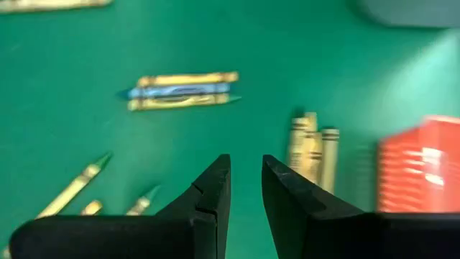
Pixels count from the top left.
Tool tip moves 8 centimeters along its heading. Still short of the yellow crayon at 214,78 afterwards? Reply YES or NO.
YES
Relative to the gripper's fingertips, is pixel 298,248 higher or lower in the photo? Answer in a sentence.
Pixel 298,248 is lower in the photo.
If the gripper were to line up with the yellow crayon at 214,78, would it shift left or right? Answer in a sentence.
With respect to the fingers, the yellow crayon at 214,78 is located on the left.
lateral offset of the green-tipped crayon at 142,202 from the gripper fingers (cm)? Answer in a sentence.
The left/right gap between the gripper fingers and the green-tipped crayon at 142,202 measures 7.6 centimeters to the left.
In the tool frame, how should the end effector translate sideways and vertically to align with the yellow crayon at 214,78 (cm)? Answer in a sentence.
Move the gripper 2.2 centimeters to the left and 2.5 centimeters up.
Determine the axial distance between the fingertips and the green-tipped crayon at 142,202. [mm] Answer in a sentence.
Along the tool axis, the green-tipped crayon at 142,202 sits beyond the tool tip by 52 millimeters.
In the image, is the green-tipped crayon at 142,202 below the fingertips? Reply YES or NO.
YES.
